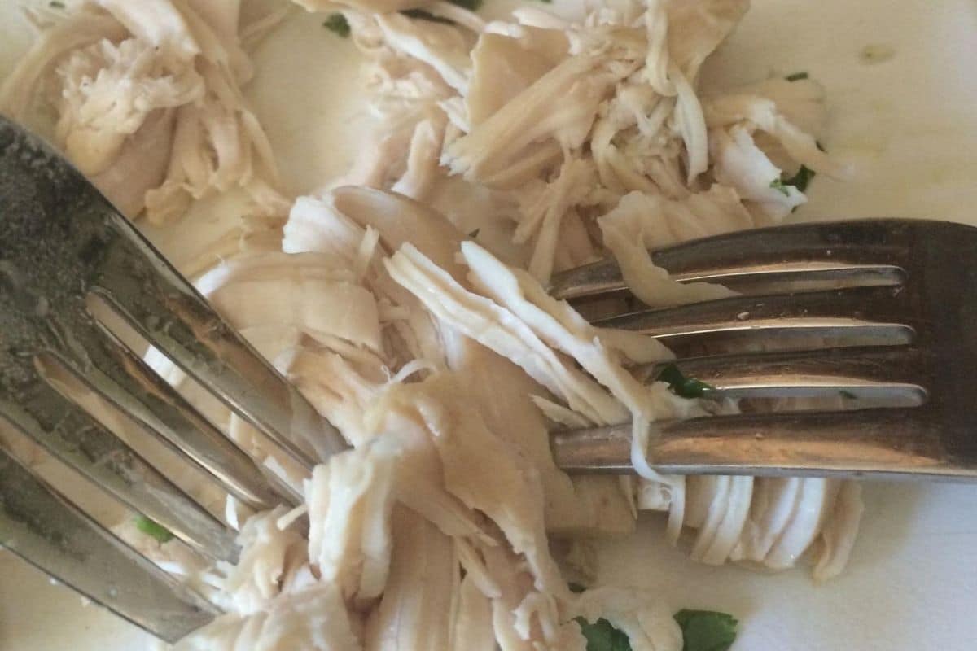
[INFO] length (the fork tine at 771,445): 51 mm
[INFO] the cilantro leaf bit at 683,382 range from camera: 172 mm
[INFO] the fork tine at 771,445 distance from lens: 164 mm
